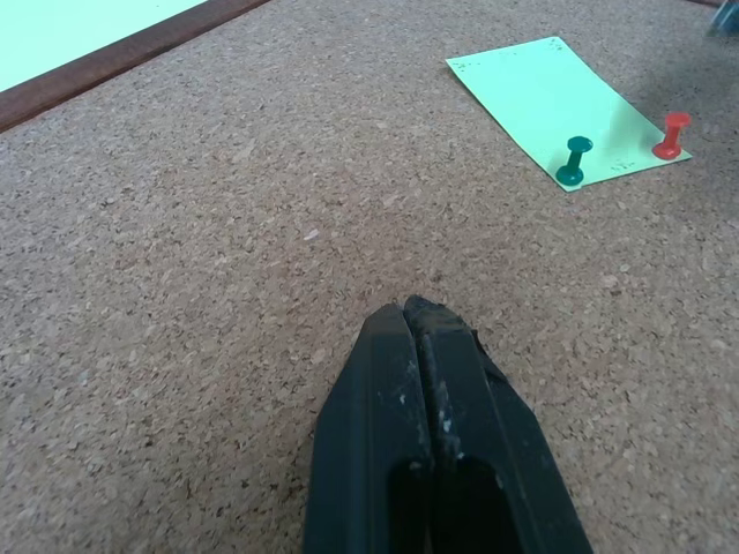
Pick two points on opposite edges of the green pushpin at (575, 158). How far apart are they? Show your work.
Actual size ≈ 1.4 cm
Endpoints: (565, 185), (584, 137)
Size in pixels = √((584 − 565)² + (185 − 137)²) = 52 px
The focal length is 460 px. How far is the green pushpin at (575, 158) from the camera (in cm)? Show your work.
Depth = focal length × actual size ÷ size in pixels = 460 × 1.4 ÷ 52 = 12.4 cm
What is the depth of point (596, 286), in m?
0.114
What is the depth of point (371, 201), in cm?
13.0
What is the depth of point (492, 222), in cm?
12.7
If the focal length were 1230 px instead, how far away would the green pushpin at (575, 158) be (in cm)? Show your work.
Depth = focal length × actual size ÷ size in pixels = 1230 × 1.4 ÷ 52 = 33.1 cm
